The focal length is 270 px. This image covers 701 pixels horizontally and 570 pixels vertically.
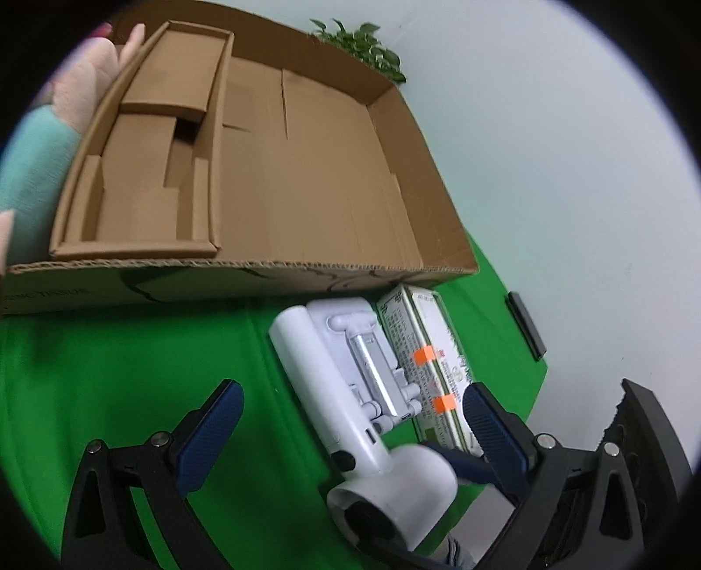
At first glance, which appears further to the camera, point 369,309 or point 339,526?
point 369,309

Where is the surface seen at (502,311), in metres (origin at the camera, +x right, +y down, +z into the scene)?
(0.310, 0.018, 0.492)

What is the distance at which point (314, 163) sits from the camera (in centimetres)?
25.5

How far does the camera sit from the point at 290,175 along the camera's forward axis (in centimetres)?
22.9

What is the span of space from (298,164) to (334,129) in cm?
11.0

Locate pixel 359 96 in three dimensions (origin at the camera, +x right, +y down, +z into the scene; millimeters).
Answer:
(13, -342, 352)

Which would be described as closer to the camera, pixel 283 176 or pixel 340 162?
pixel 283 176

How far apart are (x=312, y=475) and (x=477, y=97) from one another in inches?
37.79

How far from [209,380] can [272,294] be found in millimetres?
75

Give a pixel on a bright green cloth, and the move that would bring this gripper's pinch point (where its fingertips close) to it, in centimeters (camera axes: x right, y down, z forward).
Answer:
(132, 373), offset (-12.3, 0.5, -2.1)

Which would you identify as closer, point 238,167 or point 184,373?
point 184,373

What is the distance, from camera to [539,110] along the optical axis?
1.477 ft

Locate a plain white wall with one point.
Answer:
(570, 132)

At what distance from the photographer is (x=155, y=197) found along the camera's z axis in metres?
0.113

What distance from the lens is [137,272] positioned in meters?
0.085

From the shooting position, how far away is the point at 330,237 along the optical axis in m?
0.240

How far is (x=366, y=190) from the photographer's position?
0.299 metres

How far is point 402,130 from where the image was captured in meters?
0.335

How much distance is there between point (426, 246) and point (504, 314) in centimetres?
29.7
